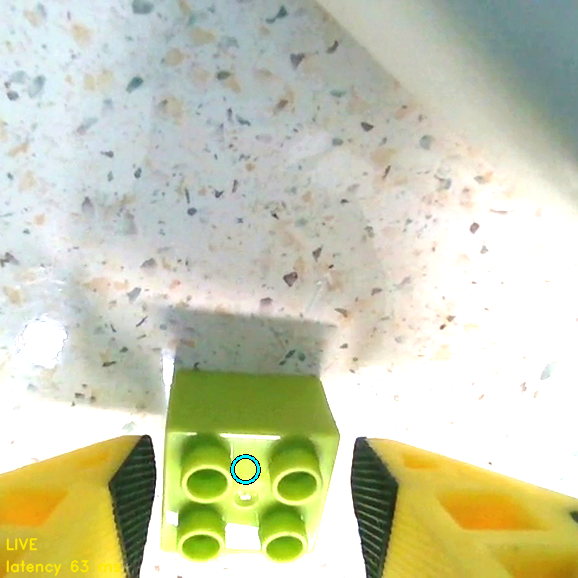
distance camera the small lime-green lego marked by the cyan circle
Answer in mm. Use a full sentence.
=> From the lens, the small lime-green lego marked by the cyan circle is about 85 millimeters away.
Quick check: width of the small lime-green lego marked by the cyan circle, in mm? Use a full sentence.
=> The span of the small lime-green lego marked by the cyan circle from edge to edge is 31 millimeters.
